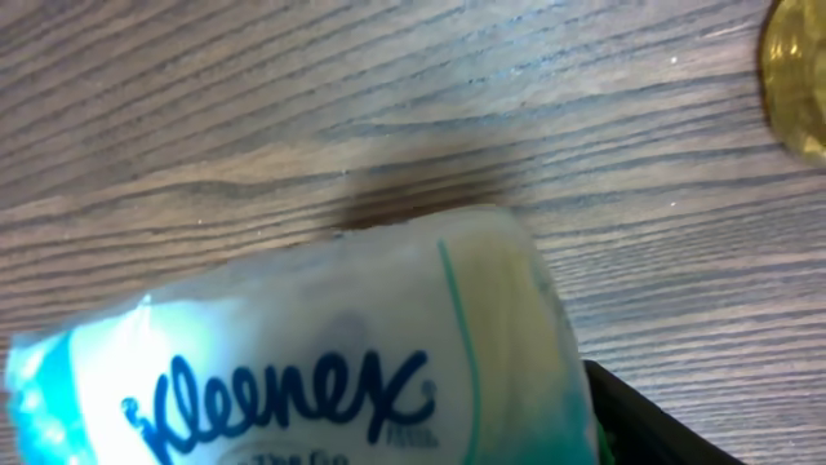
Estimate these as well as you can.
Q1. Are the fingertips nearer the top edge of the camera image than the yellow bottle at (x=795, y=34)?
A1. no

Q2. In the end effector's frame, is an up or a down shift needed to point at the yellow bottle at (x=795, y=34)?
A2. up

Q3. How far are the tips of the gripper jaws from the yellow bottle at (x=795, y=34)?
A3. approx 0.139 m

